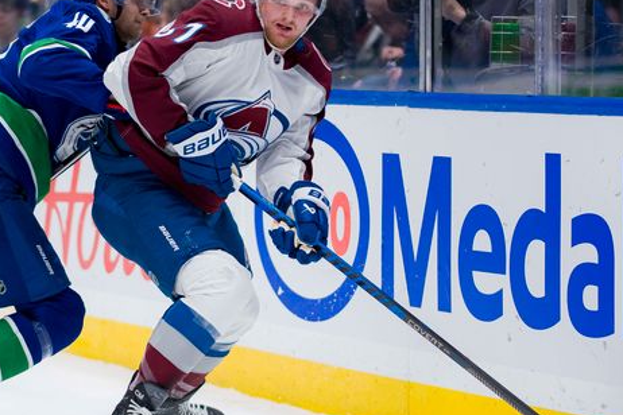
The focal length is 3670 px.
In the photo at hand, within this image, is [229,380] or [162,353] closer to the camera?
[162,353]

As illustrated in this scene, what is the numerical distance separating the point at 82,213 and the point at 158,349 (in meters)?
3.77

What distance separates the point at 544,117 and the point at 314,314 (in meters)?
1.54

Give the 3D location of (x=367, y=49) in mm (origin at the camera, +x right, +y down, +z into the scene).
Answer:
(147, -417, 9670)

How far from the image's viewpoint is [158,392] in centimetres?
749

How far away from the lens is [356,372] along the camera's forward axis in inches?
355

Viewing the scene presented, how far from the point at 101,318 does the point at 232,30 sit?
143 inches

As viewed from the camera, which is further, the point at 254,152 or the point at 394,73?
the point at 394,73

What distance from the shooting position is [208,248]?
24.5 ft

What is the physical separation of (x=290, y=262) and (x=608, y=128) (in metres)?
2.12

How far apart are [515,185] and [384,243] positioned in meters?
0.84

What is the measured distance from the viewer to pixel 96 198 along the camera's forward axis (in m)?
7.92

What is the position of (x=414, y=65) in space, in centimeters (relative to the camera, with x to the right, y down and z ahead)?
(26, -36, 931)

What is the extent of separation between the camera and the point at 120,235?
7.79 metres

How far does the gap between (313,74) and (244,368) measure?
7.55ft

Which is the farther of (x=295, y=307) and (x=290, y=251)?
(x=295, y=307)

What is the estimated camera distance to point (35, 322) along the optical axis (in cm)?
729

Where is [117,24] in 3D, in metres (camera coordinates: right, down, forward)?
(-0.41, -0.38, 7.72)

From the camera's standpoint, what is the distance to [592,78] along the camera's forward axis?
827cm

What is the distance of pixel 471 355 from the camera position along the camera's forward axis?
27.2 feet

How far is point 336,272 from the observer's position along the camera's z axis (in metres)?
9.20
